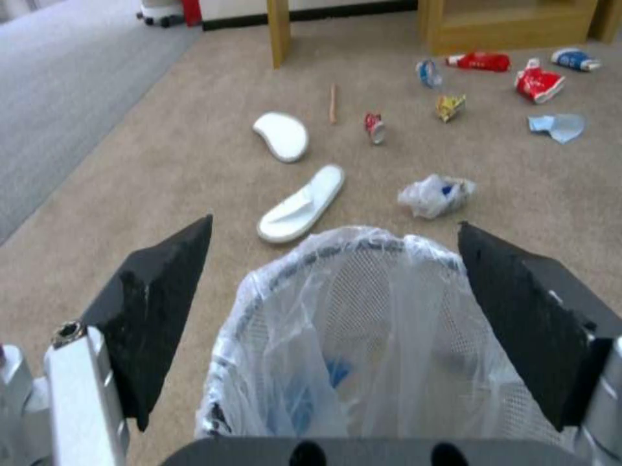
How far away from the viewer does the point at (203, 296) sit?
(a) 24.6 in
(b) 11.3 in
a
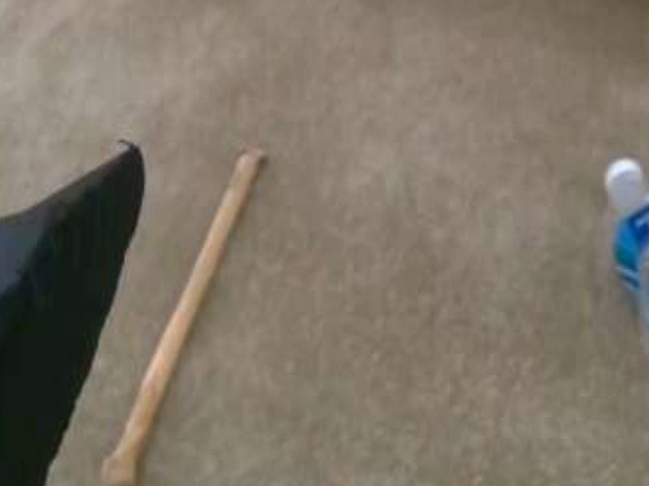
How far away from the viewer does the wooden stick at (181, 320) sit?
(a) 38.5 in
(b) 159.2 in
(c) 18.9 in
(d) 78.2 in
c
